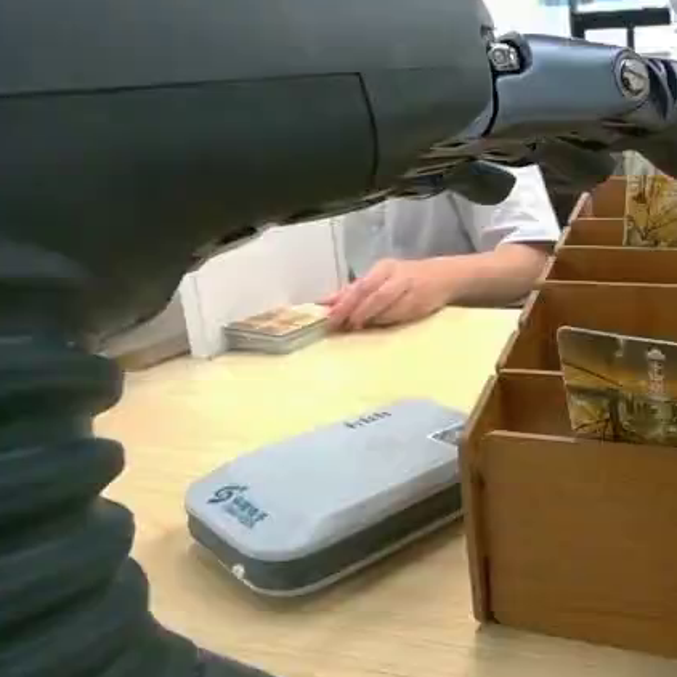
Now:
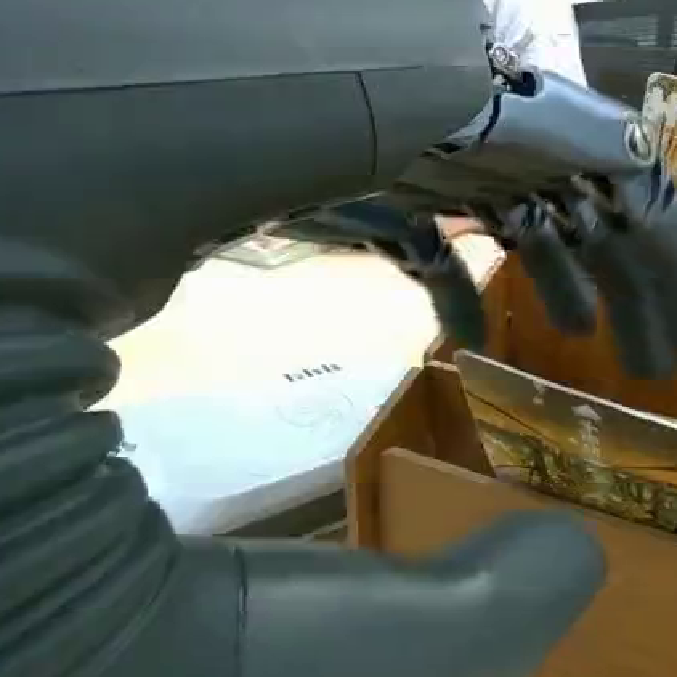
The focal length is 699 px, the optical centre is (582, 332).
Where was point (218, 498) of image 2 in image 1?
[322, 516]
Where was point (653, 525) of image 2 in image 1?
out of view
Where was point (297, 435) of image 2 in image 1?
[375, 464]
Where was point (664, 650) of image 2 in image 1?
out of view
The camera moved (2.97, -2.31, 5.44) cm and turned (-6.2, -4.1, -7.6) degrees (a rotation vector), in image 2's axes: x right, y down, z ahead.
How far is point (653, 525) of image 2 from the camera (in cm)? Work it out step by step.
Same point in image 1: out of view, so can't triangulate
Depth by eye: about 14.1 cm
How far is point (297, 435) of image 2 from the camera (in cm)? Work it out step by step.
Same point in image 1: (375, 464)
Lens distortion: small
Without the rotation = (375, 464) rotated by (6.2, 4.1, 7.6) degrees = (420, 361)
Shift in x = 420 - 297 = 123 px
Pixels from centre = 420 - 582 = -162 px
Depth = (focal length * move right - pixels from centre * move ahead) / shift = (699 * 2.97 - (-162) * 5.44) / 123 = (2076.03 - (-881.28)) / 123 = 2957.31 / 123 = 24.0 cm
